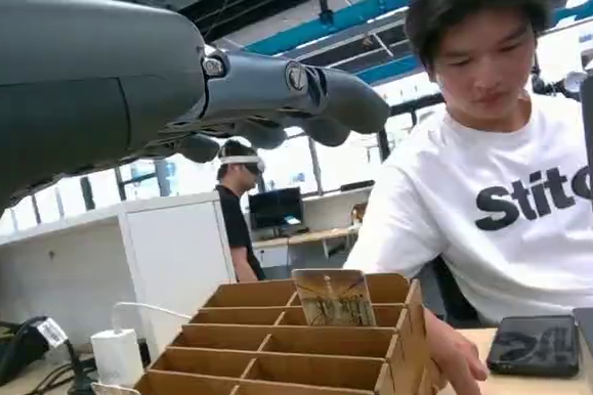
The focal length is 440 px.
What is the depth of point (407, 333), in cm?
28.4
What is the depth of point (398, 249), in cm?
69.6
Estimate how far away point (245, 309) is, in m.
0.37
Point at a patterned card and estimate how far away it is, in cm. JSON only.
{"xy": [332, 297], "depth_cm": 30.3}
